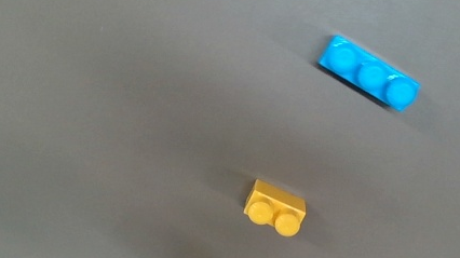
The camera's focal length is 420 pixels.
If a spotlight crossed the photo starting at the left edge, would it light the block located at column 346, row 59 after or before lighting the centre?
after
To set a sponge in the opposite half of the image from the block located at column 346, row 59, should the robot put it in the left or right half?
left
